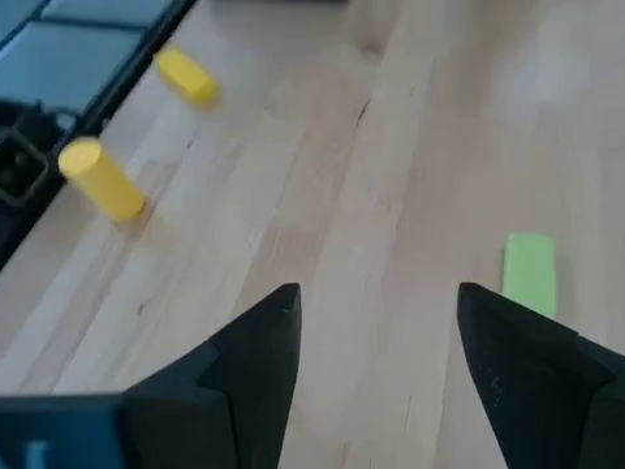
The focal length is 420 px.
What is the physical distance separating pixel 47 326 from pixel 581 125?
43.3cm

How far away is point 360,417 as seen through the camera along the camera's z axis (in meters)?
0.239

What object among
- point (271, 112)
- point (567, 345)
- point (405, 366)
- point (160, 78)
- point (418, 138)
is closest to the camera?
point (567, 345)

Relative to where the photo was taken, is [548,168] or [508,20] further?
[508,20]

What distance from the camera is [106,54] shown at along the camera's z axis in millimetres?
467

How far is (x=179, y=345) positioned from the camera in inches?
11.06

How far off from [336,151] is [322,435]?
213 millimetres

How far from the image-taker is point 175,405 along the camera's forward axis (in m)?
0.045

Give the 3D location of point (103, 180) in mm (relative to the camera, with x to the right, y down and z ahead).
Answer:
(-149, -39, 313)

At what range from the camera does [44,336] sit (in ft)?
0.990

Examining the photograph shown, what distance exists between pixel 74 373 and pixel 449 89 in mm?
364

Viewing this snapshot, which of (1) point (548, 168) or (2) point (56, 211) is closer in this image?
(1) point (548, 168)

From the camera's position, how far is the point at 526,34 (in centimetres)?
39.2

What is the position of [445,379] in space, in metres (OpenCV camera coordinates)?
(0.079, 0.086, 0.242)

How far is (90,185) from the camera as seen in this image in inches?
12.25

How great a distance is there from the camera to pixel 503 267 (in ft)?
0.895

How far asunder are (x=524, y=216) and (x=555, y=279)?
0.167 feet
